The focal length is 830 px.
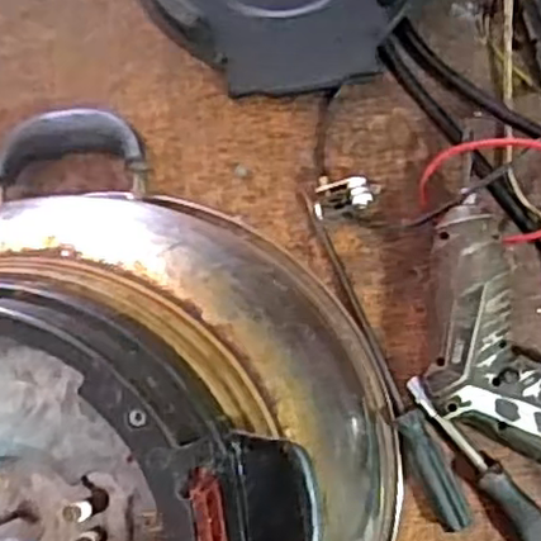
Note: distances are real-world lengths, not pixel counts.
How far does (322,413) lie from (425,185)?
16.1 centimetres

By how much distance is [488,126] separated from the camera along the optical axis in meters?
0.510

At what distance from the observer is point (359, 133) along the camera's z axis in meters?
0.528

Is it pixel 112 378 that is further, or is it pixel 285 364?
pixel 285 364

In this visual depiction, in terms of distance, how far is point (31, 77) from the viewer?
571 millimetres

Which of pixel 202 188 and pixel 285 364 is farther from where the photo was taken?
pixel 202 188

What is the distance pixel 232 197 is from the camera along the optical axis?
0.538m

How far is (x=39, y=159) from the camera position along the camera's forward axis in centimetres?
55.0

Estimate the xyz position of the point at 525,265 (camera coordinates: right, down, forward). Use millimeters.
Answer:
(156, -4, 501)

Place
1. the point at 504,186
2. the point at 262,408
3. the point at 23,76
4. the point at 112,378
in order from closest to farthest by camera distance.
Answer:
the point at 112,378 → the point at 262,408 → the point at 504,186 → the point at 23,76

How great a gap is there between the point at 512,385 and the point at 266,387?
15.2 cm

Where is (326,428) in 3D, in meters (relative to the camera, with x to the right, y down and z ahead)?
(0.030, 0.084, 0.439)

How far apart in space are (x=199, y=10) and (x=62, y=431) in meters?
0.279

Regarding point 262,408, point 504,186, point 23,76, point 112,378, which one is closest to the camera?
point 112,378

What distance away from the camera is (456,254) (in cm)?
47.0

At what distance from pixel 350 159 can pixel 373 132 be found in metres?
0.021

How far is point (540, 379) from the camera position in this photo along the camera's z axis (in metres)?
0.461

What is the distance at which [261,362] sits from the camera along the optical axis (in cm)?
39.9

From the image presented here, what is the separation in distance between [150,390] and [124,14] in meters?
0.304

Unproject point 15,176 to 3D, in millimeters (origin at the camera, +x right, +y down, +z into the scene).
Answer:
(-149, -52, 550)

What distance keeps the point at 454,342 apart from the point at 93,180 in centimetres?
25.0

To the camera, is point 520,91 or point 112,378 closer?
point 112,378

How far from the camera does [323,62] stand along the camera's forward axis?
525 millimetres
